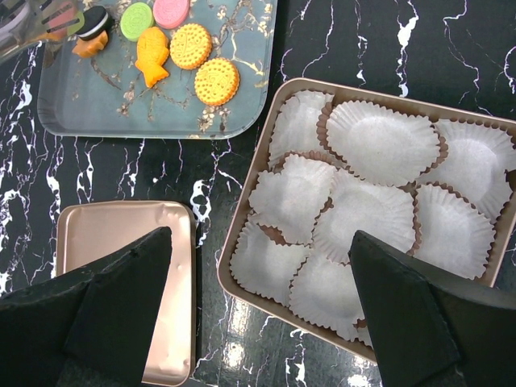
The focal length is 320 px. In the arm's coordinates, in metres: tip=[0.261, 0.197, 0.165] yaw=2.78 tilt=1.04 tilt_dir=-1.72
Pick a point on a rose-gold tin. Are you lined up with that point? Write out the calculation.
Rose-gold tin: pixel (344, 93)
Where the gripper would land if it went straight down: (310, 238)
Offset right in the picture: about 0.034 m
Offset up in the picture: about 0.117 m
Picture right, in the arm's axes = (cos(yaw), sin(yaw)) = (cos(2.78), sin(2.78)) = (-0.935, 0.354)
Picture up, in the arm's axes = (-sin(yaw), cos(yaw)) = (-0.354, -0.935)
Move = offset right * picture right + offset up * picture up = 0.034 * (-0.935, 0.354) + 0.117 * (-0.354, -0.935) = (-0.073, -0.097) m
Target = tip + move = (0.261, 0.197) + (-0.073, -0.097) = (0.188, 0.100) m
Length of the move = sqrt((-0.073)^2 + (-0.097)^2) = 0.121 m
Lined up (within 0.02 m)? 0.121 >= 0.02, so no
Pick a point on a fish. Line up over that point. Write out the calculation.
Fish: pixel (153, 52)
Where the gripper would land if it went straight down: (310, 238)
Offset right in the picture: about -0.163 m
Offset up in the picture: about 0.200 m
Picture right, in the arm's axes = (cos(yaw), sin(yaw)) = (cos(2.78), sin(2.78)) = (-0.935, 0.354)
Picture up, in the arm's axes = (-sin(yaw), cos(yaw)) = (-0.354, -0.935)
Move = offset right * picture right + offset up * picture up = -0.163 * (-0.935, 0.354) + 0.200 * (-0.354, -0.935) = (0.082, -0.245) m
Target = tip + move = (0.261, 0.197) + (0.082, -0.245) = (0.343, -0.048) m
Length of the move = sqrt(0.082^2 + (-0.245)^2) = 0.258 m
Lined up to begin with (within 0.02 m)? 0.258 >= 0.02, so no
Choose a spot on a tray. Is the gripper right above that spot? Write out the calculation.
Tray: pixel (92, 230)
Where the gripper would land if it went straight down: (310, 238)
Offset right in the picture: about -0.265 m
Offset up in the picture: about 0.012 m
Picture right, in the arm's axes = (cos(yaw), sin(yaw)) = (cos(2.78), sin(2.78)) = (-0.935, 0.354)
Picture up, in the arm's axes = (-sin(yaw), cos(yaw)) = (-0.354, -0.935)
Move = offset right * picture right + offset up * picture up = -0.265 * (-0.935, 0.354) + 0.012 * (-0.354, -0.935) = (0.244, -0.105) m
Target = tip + move = (0.261, 0.197) + (0.244, -0.105) = (0.505, 0.092) m
Length of the move = sqrt(0.244^2 + (-0.105)^2) = 0.266 m
Lined up (within 0.02 m)? 0.266 >= 0.02, so no
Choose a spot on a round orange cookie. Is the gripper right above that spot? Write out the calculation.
Round orange cookie: pixel (218, 78)
Where the gripper would land if it went straight down: (310, 238)
Offset right in the picture: about -0.090 m
Offset up in the picture: about 0.161 m
Picture right, in the arm's axes = (cos(yaw), sin(yaw)) = (cos(2.78), sin(2.78)) = (-0.935, 0.354)
Picture up, in the arm's axes = (-sin(yaw), cos(yaw)) = (-0.354, -0.935)
Move = offset right * picture right + offset up * picture up = -0.090 * (-0.935, 0.354) + 0.161 * (-0.354, -0.935) = (0.027, -0.182) m
Target = tip + move = (0.261, 0.197) + (0.027, -0.182) = (0.288, 0.015) m
Length of the move = sqrt(0.027^2 + (-0.182)^2) = 0.184 m
Lined up (within 0.02 m)? 0.184 >= 0.02, so no
